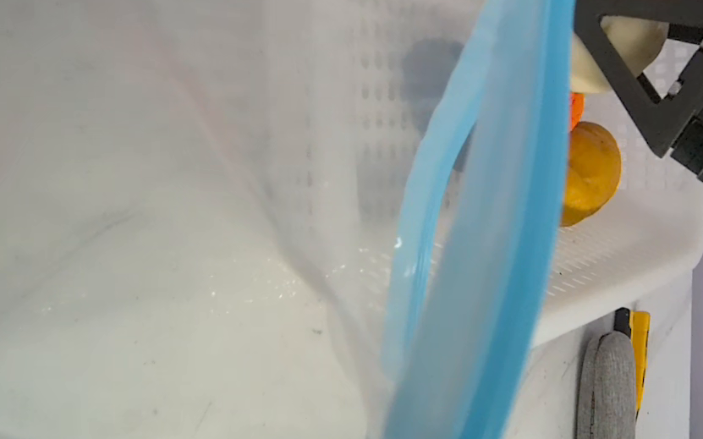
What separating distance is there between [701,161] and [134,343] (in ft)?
0.827

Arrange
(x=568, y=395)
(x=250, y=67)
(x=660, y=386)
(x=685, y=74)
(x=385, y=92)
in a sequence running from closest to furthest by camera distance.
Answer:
(x=685, y=74) → (x=250, y=67) → (x=385, y=92) → (x=568, y=395) → (x=660, y=386)

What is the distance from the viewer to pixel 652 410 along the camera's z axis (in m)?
0.594

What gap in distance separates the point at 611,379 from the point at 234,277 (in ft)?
1.147

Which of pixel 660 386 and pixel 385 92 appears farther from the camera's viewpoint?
pixel 660 386

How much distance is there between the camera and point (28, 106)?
0.739 feet

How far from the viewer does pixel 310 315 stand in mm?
310

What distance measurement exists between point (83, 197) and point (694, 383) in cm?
76.8

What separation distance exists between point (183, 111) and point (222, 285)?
7.6cm

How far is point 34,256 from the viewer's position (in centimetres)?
23.1

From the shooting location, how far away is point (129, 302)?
0.253m

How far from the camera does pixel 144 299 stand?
0.842 ft

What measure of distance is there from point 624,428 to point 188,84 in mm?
437

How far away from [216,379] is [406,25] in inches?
8.22

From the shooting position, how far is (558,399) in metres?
0.470

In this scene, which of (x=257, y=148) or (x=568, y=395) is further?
(x=568, y=395)

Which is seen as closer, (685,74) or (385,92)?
(685,74)

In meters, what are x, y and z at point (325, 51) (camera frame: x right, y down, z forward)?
(-0.012, -0.084, 0.303)

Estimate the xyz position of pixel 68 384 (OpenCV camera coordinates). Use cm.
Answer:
(-10.6, 5.8, 24.2)

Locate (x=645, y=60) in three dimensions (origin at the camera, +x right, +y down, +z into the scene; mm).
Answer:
(140, -71, 251)

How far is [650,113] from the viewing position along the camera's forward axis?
0.230 meters

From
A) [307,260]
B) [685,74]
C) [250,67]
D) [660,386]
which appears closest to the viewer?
[685,74]

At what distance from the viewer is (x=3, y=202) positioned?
8.80 inches
